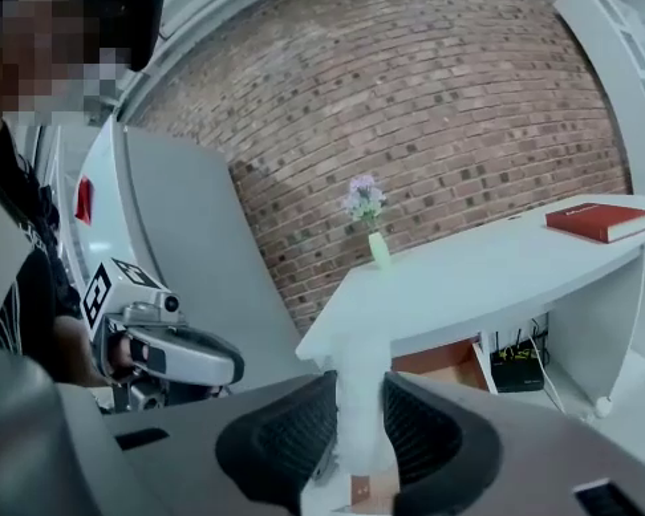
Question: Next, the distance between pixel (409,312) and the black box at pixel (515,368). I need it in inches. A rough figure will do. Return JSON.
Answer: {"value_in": 37}

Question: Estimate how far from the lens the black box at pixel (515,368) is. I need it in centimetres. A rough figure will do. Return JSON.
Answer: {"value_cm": 63}

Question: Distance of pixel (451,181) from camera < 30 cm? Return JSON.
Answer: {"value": false}

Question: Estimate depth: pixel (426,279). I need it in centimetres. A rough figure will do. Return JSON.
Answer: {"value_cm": 48}

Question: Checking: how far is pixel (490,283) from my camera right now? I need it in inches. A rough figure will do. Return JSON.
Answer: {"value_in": 12}

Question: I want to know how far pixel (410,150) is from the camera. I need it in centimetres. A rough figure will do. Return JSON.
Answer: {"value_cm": 78}

